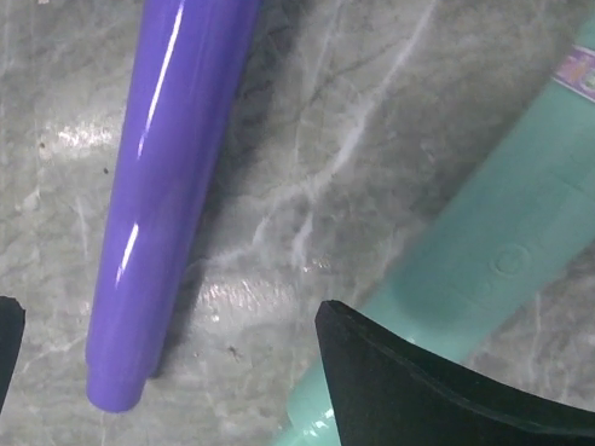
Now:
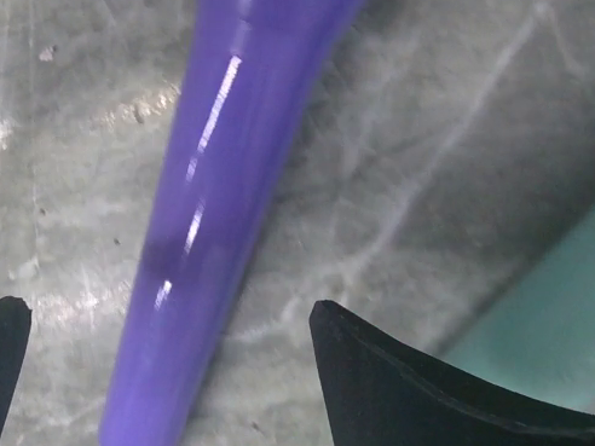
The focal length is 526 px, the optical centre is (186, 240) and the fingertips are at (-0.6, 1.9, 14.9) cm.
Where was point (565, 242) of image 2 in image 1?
[501, 149]
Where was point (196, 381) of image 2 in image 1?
[167, 311]
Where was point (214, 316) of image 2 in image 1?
[177, 250]
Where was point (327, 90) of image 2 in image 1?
[286, 14]
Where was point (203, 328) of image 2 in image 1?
[169, 262]
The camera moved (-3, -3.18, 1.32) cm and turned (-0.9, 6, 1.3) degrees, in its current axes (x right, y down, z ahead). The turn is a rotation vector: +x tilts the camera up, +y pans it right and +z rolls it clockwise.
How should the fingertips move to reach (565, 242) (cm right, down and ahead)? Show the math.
Match in image 1: (501, 149)
Lens distortion: small
With the camera's turn undone = (501, 149) rotated by (0.9, -6, -1.3) degrees = (429, 139)
Disparity in x = 429 - 565 = -136 px
Pixels from centre = 429 - 186 = 243 px
Depth = (focal length * move right - pixels from centre * move ahead) / disparity = (526 * (-3) - 243 * 1.32) / (-136) = (-1578 - 320.76) / (-136) = -1898.76 / (-136) = 14.0 cm
Right of the camera = (x - centre x) * depth / focal length = (565 - 186) * 14.0 / 526 = 10.1 cm
Down from the camera = (y - centre y) * depth / focal length = (242 - 240) * 14.0 / 526 = 0.1 cm
From the fingertips = (right, down, depth) - fingertips = (10.1, 0.1, 14.0) - (-0.6, 1.9, 14.9) = (10.7, -1.8, -0.9) cm
Would the fingertips close on that exact spot? no
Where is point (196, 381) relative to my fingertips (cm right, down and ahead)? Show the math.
Match in image 1: (167, 311)
Lens distortion: small
With the camera's turn undone = (167, 311) rotated by (0.9, -6, -1.3) degrees = (113, 304)
Disparity in x = 113 - 196 = -83 px
Pixels from centre = 113 - 186 = -73 px
Depth = (focal length * move right - pixels from centre * move ahead) / disparity = (526 * (-3) - (-73) * 1.32) / (-83) = (-1578 - (-96.36)) / (-83) = -1481.64 / (-83) = 17.9 cm
Right of the camera = (x - centre x) * depth / focal length = (196 - 186) * 17.9 / 526 = 0.3 cm
Down from the camera = (y - centre y) * depth / focal length = (381 - 240) * 17.9 / 526 = 4.8 cm
From the fingertips = (right, down, depth) - fingertips = (0.3, 4.8, 17.9) - (-0.6, 1.9, 14.9) = (0.9, 2.9, 3.0) cm
Would the fingertips close on that exact spot? no
